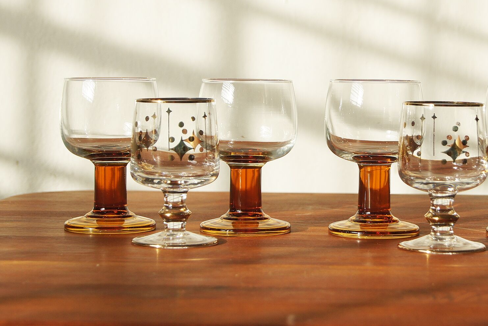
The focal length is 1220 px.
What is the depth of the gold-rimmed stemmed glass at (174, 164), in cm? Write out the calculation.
Edge pixels: (172, 98), (172, 248)
True size ≈ 11.2 cm
Size in the image = 248 - 98 = 150 px
Depth = focal length * true size / size in the image = 1220 * 11.2 / 150 = 91.1 cm
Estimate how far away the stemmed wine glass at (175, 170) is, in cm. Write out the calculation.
Edge pixels: (174, 97), (174, 247)
True size ≈ 11.2 cm
Size in the image = 247 - 97 = 150 px
Depth = focal length * true size / size in the image = 1220 * 11.2 / 150 = 91.1 cm
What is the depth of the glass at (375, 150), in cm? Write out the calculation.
Edge pixels: (373, 79), (369, 238)
True size ≈ 12.6 cm
Size in the image = sqrt((373 - 369)^2 + (238 - 79)^2) = 159 px
Depth = focal length * true size / size in the image = 1220 * 12.6 / 159 = 96.7 cm
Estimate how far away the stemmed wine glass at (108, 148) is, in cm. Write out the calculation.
Edge pixels: (108, 77), (108, 233)
True size ≈ 12.5 cm
Size in the image = 233 - 77 = 156 px
Depth = focal length * true size / size in the image = 1220 * 12.5 / 156 = 97.8 cm
